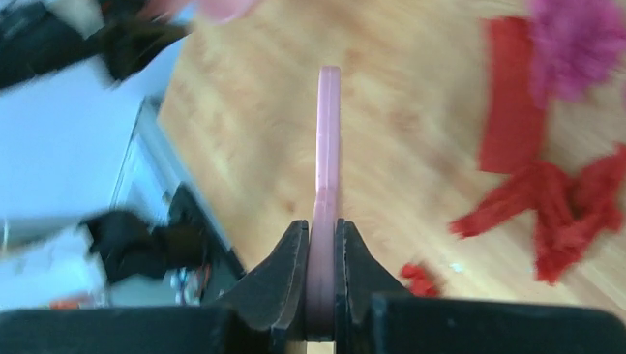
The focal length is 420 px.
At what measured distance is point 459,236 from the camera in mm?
318

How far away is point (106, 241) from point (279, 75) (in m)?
0.268

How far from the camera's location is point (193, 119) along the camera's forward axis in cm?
61.0

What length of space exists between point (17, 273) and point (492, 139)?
0.464 meters

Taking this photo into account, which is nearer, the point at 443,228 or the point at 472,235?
the point at 472,235

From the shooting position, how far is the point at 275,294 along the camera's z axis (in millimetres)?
81

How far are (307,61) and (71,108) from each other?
45.1 cm

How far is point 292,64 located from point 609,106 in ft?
0.991

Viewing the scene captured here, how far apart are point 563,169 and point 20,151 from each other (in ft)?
2.487

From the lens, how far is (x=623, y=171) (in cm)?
23.9

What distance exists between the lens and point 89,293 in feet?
1.523

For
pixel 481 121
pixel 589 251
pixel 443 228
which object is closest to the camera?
pixel 589 251

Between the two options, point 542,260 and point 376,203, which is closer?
point 542,260

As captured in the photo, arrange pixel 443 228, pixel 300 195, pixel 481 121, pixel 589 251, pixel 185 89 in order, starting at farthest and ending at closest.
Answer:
pixel 185 89, pixel 300 195, pixel 443 228, pixel 481 121, pixel 589 251

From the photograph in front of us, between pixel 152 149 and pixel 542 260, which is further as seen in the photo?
pixel 152 149

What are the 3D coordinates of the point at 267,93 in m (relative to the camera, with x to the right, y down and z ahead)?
(-0.053, -0.098, 0.489)

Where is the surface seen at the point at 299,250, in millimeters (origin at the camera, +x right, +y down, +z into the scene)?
(-3, 19, 108)

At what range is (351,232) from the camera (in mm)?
126

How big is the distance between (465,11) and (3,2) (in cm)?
35.4

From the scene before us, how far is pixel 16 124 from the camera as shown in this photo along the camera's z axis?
25.35 inches

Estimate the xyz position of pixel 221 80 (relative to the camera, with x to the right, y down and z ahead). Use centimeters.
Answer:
(-12.3, -12.9, 55.9)

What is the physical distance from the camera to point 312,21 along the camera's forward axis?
0.436m

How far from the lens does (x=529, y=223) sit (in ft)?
0.924
